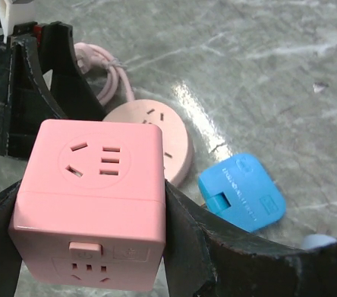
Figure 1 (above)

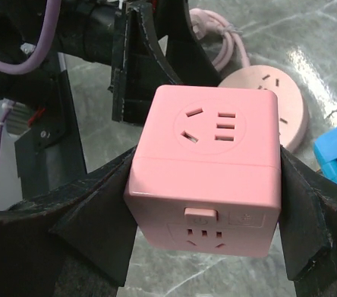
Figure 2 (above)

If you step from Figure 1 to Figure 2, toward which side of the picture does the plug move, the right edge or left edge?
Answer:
Right edge
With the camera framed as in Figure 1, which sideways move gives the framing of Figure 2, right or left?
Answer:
Left
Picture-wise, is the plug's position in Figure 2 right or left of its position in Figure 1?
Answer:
Right
